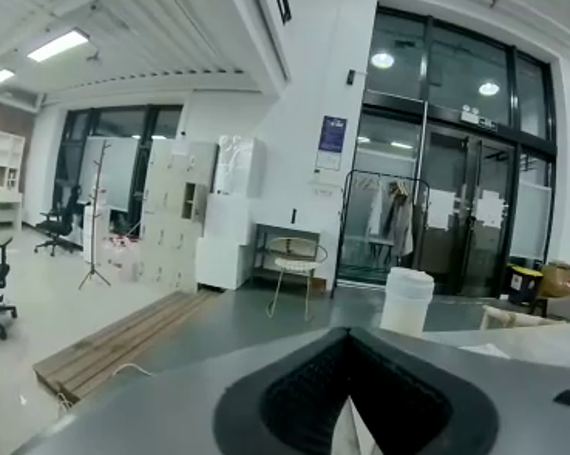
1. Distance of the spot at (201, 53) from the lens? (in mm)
2303 mm
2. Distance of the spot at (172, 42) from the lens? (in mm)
2116 mm
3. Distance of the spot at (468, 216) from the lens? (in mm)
2534 mm
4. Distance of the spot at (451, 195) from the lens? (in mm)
2571 mm
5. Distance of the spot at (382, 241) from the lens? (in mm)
2678 mm
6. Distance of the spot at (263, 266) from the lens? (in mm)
2719 mm
